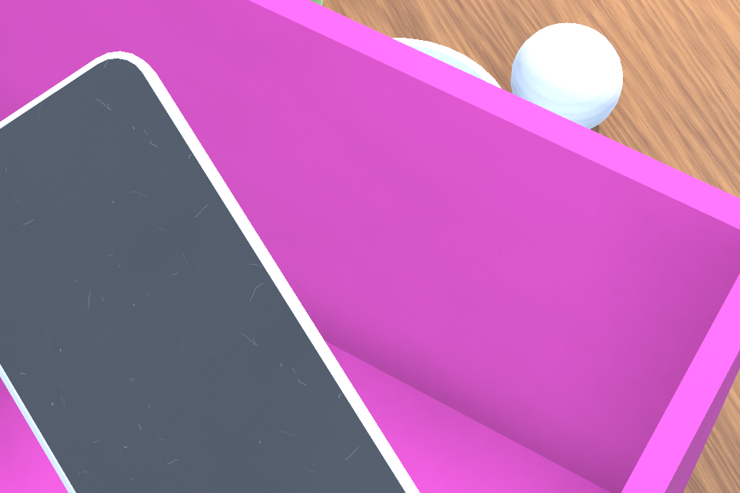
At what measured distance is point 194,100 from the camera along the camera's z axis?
41.9 centimetres

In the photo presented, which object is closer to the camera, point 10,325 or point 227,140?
point 10,325

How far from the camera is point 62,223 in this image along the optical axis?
0.352 m

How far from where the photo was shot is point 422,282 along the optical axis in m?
0.431

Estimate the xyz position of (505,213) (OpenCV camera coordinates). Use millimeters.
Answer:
(34, -8, 377)

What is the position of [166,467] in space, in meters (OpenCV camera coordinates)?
(-0.046, 0.050, 0.343)

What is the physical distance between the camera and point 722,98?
558mm

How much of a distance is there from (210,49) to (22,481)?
6.61 inches

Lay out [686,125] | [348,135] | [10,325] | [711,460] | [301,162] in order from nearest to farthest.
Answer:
[10,325], [348,135], [301,162], [711,460], [686,125]

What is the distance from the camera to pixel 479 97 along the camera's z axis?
1.142 ft

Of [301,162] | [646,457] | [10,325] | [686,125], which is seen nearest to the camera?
[646,457]

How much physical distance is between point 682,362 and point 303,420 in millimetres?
107

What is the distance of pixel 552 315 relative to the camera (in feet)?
1.329

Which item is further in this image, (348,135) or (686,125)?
(686,125)

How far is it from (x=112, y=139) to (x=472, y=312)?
12.6 centimetres

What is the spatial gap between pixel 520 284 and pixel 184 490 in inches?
4.37

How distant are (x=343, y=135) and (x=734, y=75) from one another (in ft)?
0.748

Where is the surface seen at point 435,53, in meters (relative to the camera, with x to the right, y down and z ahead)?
(0.024, -0.069, 0.540)

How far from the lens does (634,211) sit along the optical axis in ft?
1.133

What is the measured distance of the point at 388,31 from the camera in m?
0.576

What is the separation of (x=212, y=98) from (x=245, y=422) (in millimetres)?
108

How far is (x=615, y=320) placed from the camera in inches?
15.31

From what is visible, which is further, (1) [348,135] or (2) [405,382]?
(2) [405,382]
